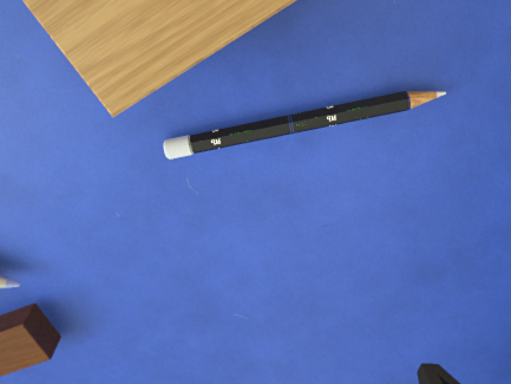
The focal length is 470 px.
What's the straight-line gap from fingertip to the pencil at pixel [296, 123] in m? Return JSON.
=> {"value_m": 0.132}
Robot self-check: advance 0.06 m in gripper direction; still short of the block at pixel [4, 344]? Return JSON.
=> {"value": true}
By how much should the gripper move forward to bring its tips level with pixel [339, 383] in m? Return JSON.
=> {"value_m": 0.095}
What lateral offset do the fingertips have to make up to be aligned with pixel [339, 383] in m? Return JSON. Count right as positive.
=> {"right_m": 0.074}
